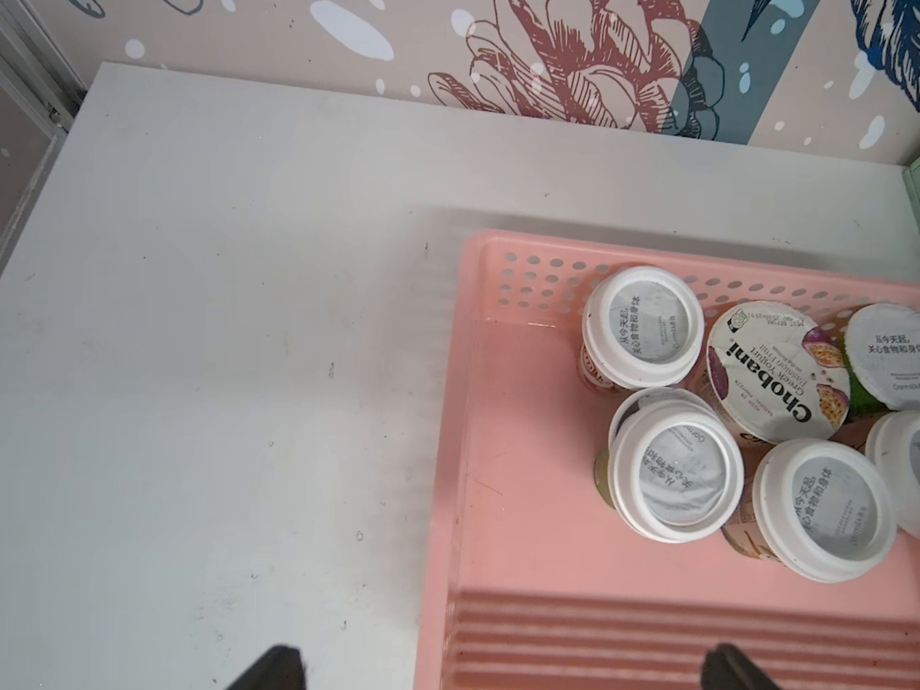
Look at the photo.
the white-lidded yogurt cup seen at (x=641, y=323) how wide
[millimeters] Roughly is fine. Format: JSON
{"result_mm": 69}
